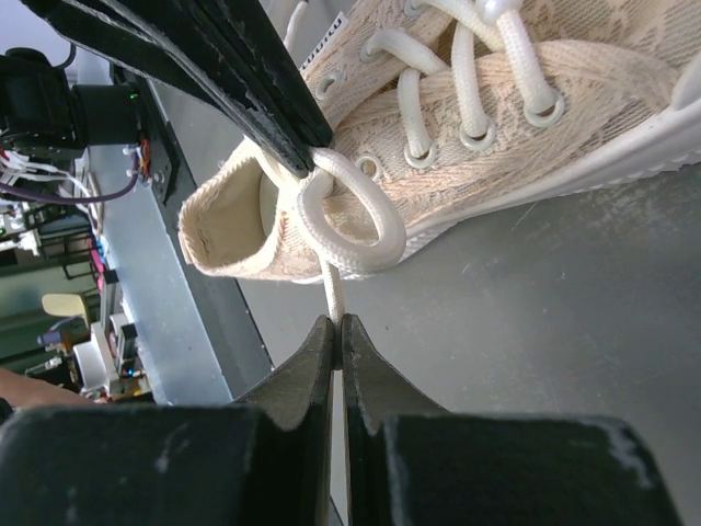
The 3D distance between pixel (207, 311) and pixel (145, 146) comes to 20cm.
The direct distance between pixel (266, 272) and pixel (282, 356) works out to 20cm.
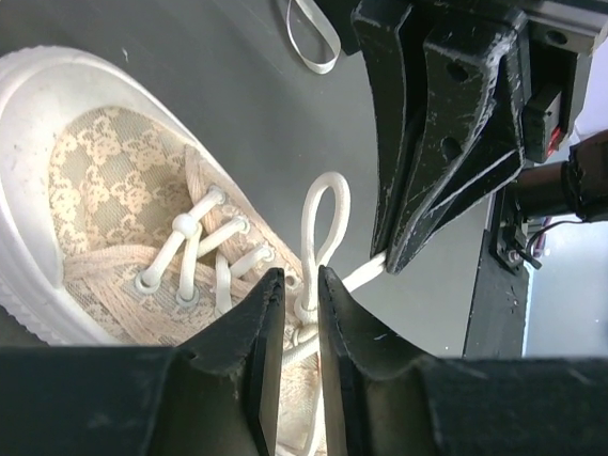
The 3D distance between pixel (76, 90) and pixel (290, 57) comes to 18cm.
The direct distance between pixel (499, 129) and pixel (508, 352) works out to 38cm.
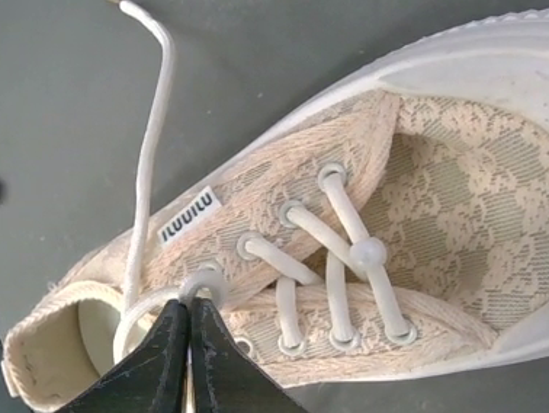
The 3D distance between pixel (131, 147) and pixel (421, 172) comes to 16cm.
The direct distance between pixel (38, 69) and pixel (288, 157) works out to 21cm.
